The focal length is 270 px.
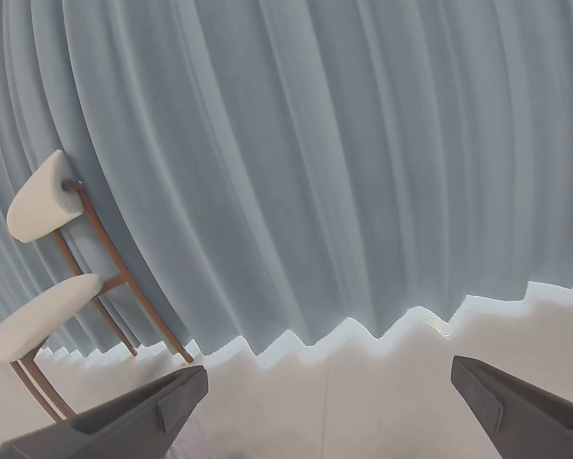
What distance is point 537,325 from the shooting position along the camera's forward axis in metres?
0.477

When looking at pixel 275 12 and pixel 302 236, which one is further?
pixel 302 236

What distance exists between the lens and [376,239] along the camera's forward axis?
1.941ft

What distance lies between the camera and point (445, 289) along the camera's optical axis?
58.7 cm

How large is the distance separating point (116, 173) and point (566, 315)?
127.9 cm

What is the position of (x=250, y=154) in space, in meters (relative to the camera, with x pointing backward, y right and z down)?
(-0.559, -0.079, -0.158)

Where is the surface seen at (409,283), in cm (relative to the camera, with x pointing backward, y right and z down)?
(-67.0, 33.5, 14.8)

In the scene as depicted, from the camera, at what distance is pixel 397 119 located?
1.653 feet

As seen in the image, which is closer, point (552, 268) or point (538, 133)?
point (538, 133)

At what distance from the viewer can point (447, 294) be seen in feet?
1.929

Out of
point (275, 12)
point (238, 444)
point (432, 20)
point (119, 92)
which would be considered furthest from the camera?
point (119, 92)

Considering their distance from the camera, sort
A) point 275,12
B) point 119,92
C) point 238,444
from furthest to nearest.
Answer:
1. point 119,92
2. point 238,444
3. point 275,12

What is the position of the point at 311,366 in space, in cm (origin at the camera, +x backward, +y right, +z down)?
(-70.5, 6.2, 39.0)

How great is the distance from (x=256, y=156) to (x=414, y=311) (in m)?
0.635

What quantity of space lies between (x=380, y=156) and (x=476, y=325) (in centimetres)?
53.2

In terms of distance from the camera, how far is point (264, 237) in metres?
0.611

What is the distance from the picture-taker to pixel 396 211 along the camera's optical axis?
59.6 centimetres

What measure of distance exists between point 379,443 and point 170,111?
0.865 m

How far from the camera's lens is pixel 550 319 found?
468mm

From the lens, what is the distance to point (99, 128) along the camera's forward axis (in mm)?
621

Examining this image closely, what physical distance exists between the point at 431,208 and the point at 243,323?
1.922ft

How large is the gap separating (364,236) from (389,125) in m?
0.250

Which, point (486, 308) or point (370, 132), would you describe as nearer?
point (370, 132)
